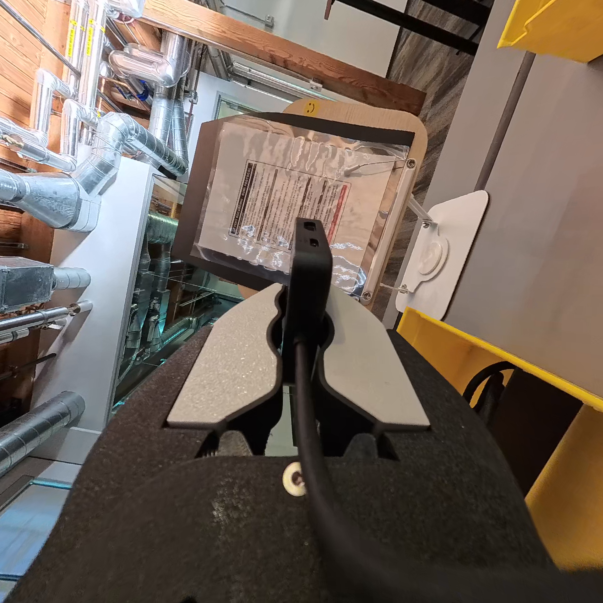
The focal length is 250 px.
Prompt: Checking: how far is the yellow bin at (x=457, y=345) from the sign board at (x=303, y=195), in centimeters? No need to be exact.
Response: roughly 31 centimeters

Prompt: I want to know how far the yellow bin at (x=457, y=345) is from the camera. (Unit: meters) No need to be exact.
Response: 0.34 meters from the camera.

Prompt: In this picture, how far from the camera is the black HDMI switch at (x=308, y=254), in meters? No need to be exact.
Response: It's about 0.08 meters away.

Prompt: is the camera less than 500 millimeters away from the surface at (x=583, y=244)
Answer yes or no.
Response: yes

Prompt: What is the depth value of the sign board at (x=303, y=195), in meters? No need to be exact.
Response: Approximately 0.40 meters.

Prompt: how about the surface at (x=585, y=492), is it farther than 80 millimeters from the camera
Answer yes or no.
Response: yes

